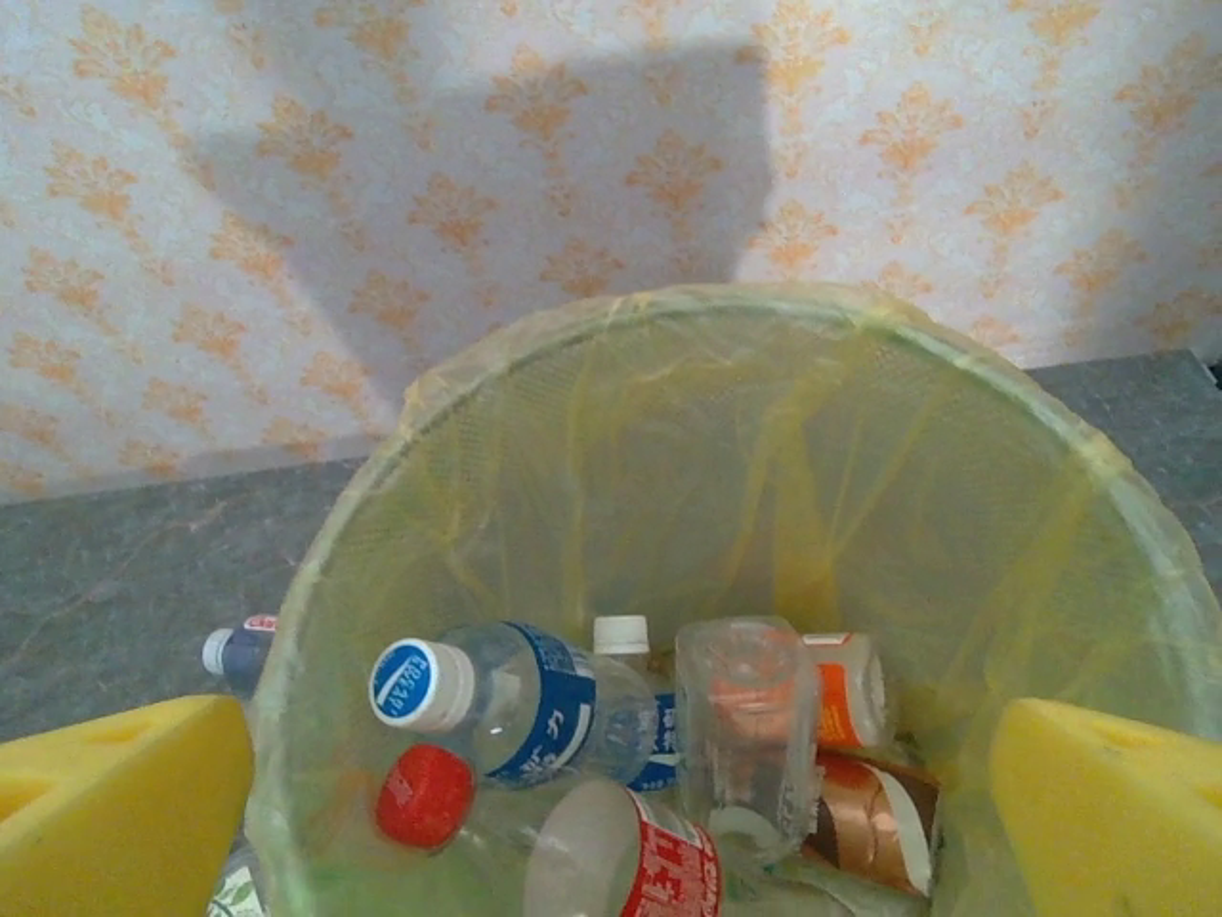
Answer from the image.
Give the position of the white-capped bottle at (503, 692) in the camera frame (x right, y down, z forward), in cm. [-4.3, 8.8, 27.4]
